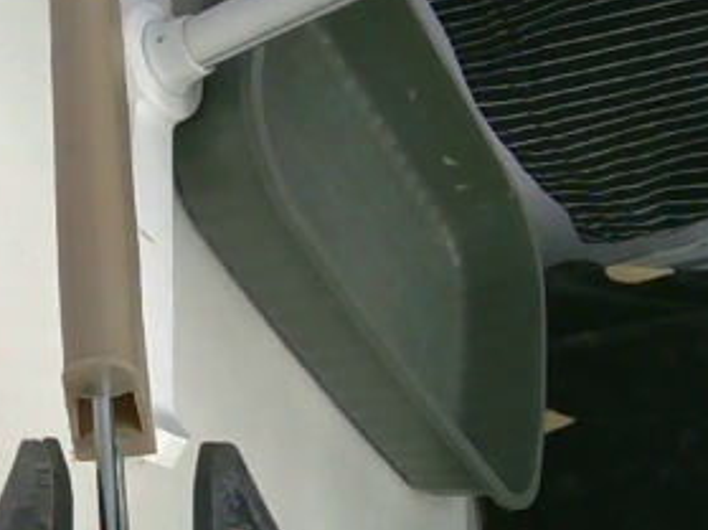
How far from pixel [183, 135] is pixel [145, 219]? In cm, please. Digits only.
6.4
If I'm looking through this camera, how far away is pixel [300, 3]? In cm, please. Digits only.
46.0
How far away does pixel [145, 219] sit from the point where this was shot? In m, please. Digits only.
0.461
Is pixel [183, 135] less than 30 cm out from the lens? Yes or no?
no
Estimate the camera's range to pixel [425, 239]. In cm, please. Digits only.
78.7
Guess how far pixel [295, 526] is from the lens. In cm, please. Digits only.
54.9
